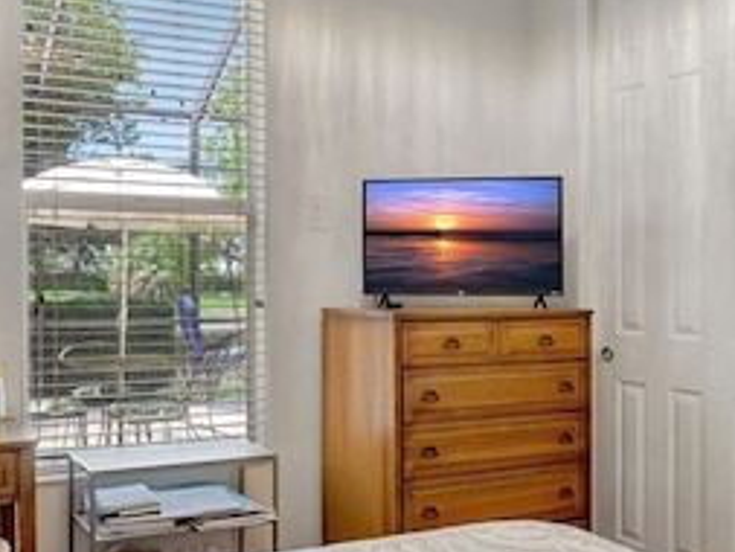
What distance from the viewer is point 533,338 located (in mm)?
3484

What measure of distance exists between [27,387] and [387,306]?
1.39 metres

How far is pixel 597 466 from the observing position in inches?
151

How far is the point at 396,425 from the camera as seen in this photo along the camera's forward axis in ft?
10.5

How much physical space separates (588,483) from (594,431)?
0.26 meters

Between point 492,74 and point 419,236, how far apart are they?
3.07 ft

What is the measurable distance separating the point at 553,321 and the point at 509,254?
304mm

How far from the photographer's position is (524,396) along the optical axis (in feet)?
11.4

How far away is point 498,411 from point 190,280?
123cm

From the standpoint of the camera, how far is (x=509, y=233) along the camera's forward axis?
360cm

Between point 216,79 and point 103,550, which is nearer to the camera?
point 103,550

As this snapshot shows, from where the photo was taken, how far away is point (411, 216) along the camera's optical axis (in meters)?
3.59

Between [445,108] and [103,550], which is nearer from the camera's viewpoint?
[103,550]

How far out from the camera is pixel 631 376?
145 inches

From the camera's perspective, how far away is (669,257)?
3510 millimetres

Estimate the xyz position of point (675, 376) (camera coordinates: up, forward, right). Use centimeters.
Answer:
(-37, 350, 112)

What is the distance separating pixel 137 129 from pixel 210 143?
0.28 meters

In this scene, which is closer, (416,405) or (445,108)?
(416,405)

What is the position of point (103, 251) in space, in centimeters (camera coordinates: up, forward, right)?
(9, 327, -96)

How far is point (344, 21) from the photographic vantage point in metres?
3.71

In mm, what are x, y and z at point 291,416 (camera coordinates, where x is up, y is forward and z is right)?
(-548, 3573, -300)
